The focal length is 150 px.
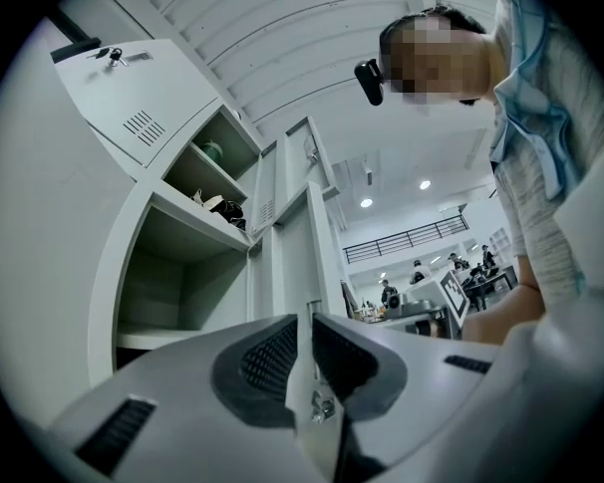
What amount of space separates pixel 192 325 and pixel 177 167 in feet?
1.535

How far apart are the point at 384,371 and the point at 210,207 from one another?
41.3 centimetres

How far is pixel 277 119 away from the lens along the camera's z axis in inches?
50.05

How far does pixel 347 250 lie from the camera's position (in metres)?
6.247

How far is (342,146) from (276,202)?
164.9cm

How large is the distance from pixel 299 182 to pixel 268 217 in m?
0.110

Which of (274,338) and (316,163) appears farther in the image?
(316,163)

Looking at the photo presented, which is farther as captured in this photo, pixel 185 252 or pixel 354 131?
pixel 354 131

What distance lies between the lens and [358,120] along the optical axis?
4.212ft

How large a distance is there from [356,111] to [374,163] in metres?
3.296

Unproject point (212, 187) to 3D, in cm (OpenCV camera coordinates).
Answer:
(-27.8, -16.8, 41.7)

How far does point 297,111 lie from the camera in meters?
1.213

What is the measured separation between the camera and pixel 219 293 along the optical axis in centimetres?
36.6

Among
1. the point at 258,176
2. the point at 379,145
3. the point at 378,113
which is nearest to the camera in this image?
the point at 258,176

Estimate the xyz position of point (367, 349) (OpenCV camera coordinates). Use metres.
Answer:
(0.031, 0.051, 0.059)

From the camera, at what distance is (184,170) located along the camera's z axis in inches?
13.31

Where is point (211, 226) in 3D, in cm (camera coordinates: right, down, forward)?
(-17.5, -2.9, 26.7)

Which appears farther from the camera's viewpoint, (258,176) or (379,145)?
(379,145)

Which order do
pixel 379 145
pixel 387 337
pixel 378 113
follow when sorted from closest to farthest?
1. pixel 387 337
2. pixel 378 113
3. pixel 379 145

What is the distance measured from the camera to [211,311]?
1.176 ft

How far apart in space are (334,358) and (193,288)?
0.525 m

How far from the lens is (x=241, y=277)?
0.344 meters

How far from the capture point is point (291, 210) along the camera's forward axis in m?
0.251
